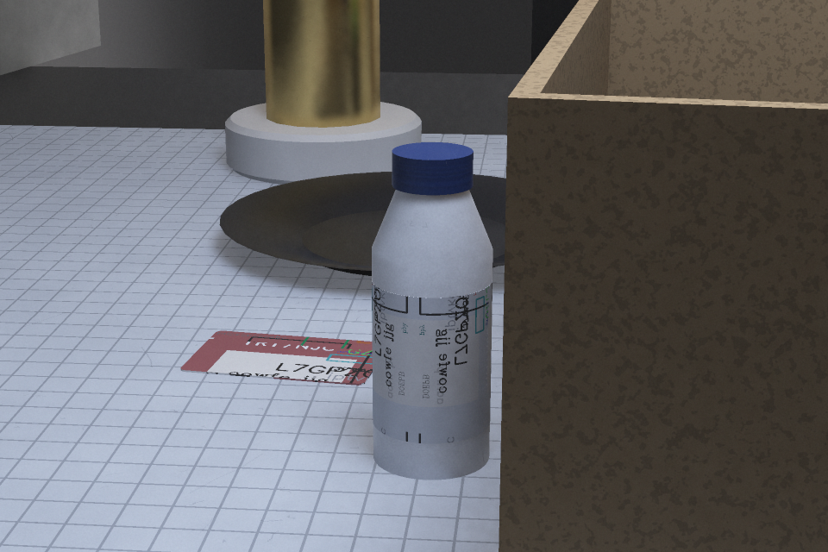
The range offset of the point at [9, 102] beyond the bottle at [431, 318] is 164.6 inches.
The range offset of the card at [284, 358] beyond the point at [573, 312] is 10.9 inches.
The range offset of the point at [380, 316] beyond the point at [572, 153] is 6.3 inches.
The range offset of the point at [496, 271] beyond the point at [448, 261] is 10.9 inches.
The point at [781, 148] is at a depth of 15.0 inches.
From the bottle at [431, 318] to the card at [284, 358] it is 6.2 inches.
